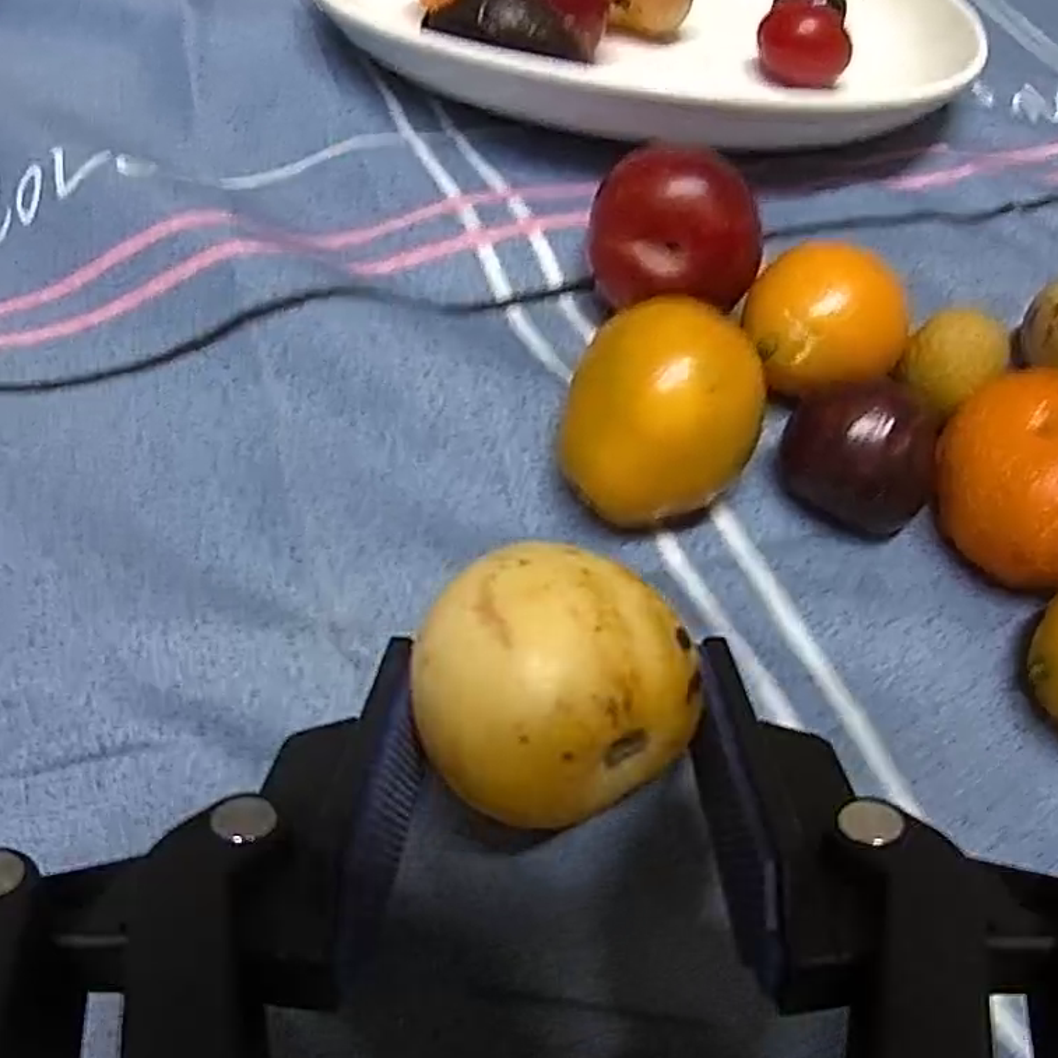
Could you tell me whether the pale yellow fruit would fit into a gap 19 millimeters wide? True or false?
False
How far does the camera sit from the pale yellow fruit, in millimetres?
From the lens, the pale yellow fruit is about 95 millimeters away.
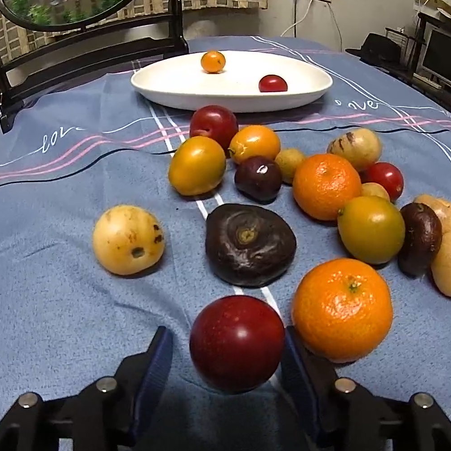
Could you tell me whether the red plum would fit into a gap 50 millimeters wide? True or false?
True
How far does the camera sit from the small orange fruit at 213,62, in millimetres?
From the lens, the small orange fruit at 213,62 is about 332 millimeters away.
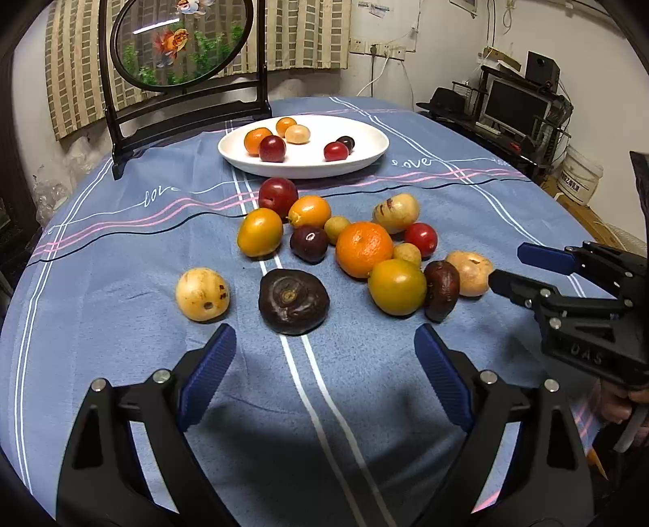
Could you tell me whether the dark purple fruit at 293,301 would fit into a gap 110 millimeters wide? True or false?
True
How far does the camera sit from the dark purple fruit at 293,301, in millimetres?
From the lens, the dark purple fruit at 293,301 is about 154 millimeters away.
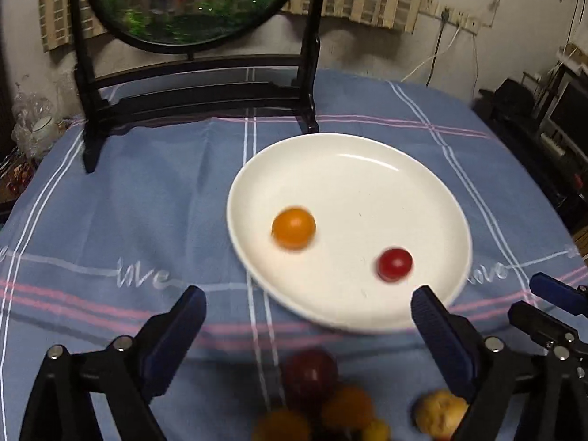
Could you tell me whether the small red fruit at 394,263 would fit into a gap 64 millimeters wide? True or false?
True
How far does the camera sit from the small red fruit at 394,263, in millimetres?
From the lens, the small red fruit at 394,263 is about 229 millimeters away.
